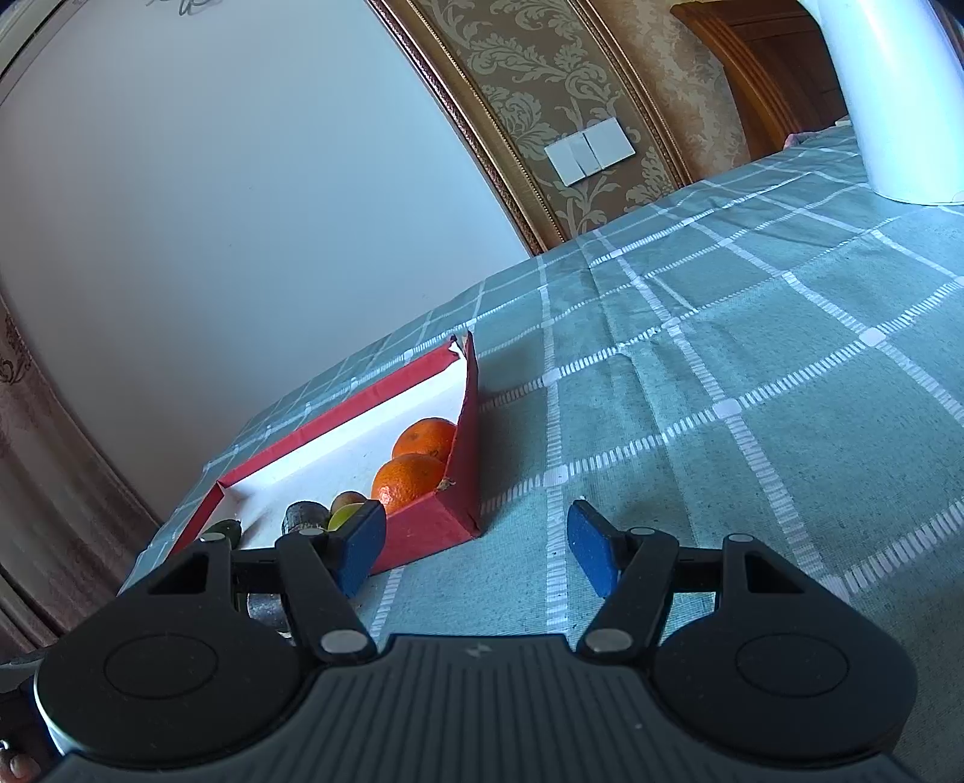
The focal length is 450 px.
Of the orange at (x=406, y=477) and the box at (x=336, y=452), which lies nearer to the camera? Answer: the orange
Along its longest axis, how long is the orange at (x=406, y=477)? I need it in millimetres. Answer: 39 millimetres
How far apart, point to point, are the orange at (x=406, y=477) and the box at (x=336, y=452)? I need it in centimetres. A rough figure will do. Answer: 20 centimetres
